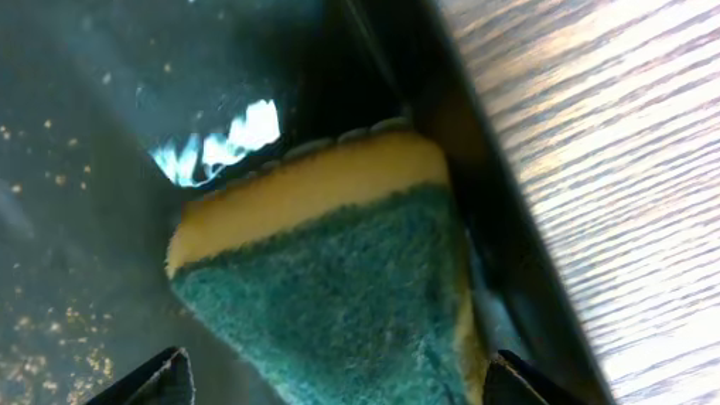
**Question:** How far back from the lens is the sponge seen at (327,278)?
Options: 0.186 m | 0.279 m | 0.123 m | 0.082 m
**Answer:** 0.082 m

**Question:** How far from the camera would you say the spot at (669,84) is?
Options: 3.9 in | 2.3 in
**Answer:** 3.9 in

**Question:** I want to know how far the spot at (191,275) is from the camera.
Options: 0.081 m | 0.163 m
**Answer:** 0.081 m

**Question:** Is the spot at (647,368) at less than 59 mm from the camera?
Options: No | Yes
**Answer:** No

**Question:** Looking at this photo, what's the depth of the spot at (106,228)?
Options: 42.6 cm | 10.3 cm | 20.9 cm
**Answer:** 10.3 cm

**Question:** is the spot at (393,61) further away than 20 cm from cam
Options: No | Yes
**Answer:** No

